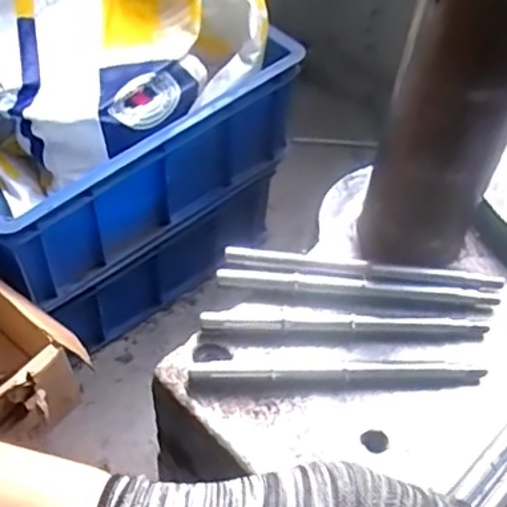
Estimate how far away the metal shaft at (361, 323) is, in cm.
43.4
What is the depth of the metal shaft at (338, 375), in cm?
42.0
